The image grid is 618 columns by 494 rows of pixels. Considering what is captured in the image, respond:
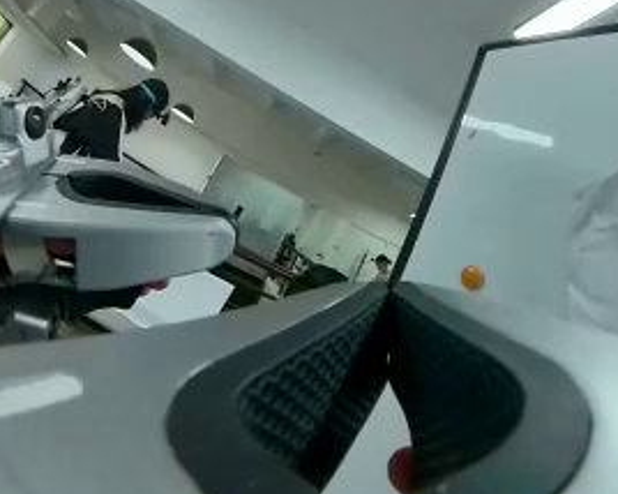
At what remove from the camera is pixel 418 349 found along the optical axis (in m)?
0.100

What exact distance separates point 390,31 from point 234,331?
12.157ft

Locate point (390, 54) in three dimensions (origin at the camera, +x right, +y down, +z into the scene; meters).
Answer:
(0.783, -1.905, 3.058)

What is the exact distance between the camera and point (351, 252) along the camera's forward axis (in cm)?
583.8

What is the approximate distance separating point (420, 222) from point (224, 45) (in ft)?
9.938

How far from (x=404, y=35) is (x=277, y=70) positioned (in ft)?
4.501

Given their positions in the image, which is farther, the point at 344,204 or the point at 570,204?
the point at 344,204

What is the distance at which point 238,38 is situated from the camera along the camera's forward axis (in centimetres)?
283.7

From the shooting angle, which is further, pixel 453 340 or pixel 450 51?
pixel 450 51

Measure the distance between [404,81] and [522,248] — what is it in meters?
3.268

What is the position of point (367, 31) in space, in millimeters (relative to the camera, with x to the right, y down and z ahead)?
(536, -2157, 3035)

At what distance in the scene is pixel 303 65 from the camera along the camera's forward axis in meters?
3.022

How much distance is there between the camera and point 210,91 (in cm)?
491.2

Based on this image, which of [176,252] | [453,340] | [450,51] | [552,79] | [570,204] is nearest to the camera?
[453,340]

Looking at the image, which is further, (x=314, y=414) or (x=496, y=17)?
(x=496, y=17)

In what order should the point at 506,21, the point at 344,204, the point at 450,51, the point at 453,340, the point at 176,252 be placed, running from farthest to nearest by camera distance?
the point at 344,204 → the point at 450,51 → the point at 506,21 → the point at 176,252 → the point at 453,340

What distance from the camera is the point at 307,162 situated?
5384mm

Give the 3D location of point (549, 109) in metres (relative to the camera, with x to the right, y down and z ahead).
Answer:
(0.357, -0.182, 0.408)

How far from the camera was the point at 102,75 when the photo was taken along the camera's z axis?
5.405m

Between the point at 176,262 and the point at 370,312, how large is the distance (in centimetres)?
9.6

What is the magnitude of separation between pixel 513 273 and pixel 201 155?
19.237 feet

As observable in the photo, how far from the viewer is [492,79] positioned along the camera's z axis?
508 mm

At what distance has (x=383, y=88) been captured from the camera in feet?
10.542
